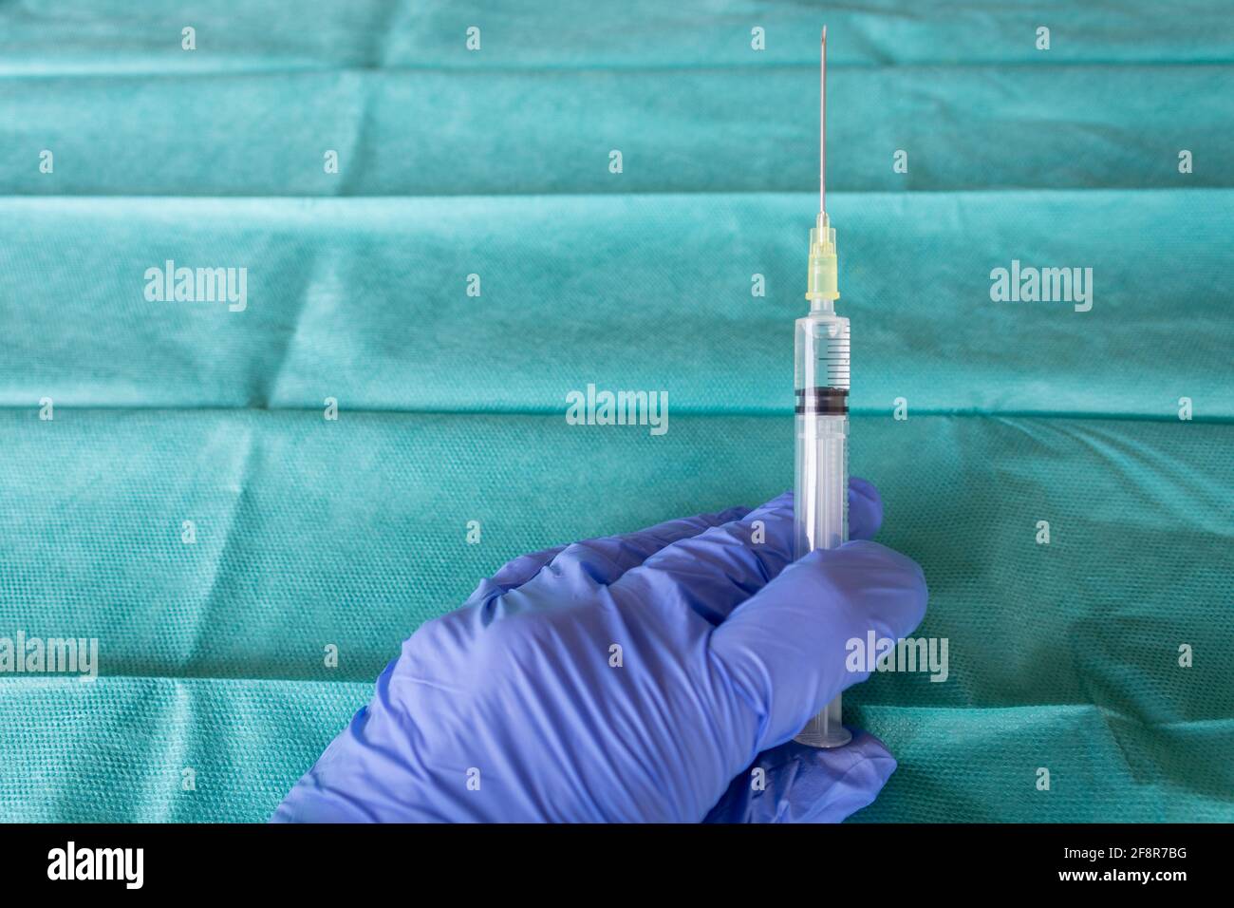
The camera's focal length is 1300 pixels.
Camera distance of the syringe at column 823, row 411?
[A] 0.076 m
[B] 0.143 m
[C] 0.269 m
[D] 0.040 m
[C]
Find how much deeper point column 991, row 633 is than the blue nitrile glove at column 634, row 702 in this image.
[A] 0.035 m
[B] 0.048 m
[B]
Distance, the syringe at column 823, row 411 to the blue nitrile glove at column 634, row 702?
[A] 0.040 m
[B] 0.131 m
[C] 0.073 m
[D] 0.236 m
[C]
In this picture, how far from the camera is point column 811, row 423?
[A] 0.538 m
[B] 0.270 m
[C] 1.074 m
[B]
What's the camera's distance to point column 217, row 402?
[A] 0.714 m
[B] 0.343 m
[C] 1.487 m
[D] 0.165 m
[B]
depth from camera for point column 295, row 696
[A] 0.285 m
[B] 0.187 m
[C] 0.434 m
[A]
Straight-line distance, point column 217, row 402 to point column 811, row 423?
[A] 0.651 m
[B] 0.325 m
[C] 0.163 m
[C]
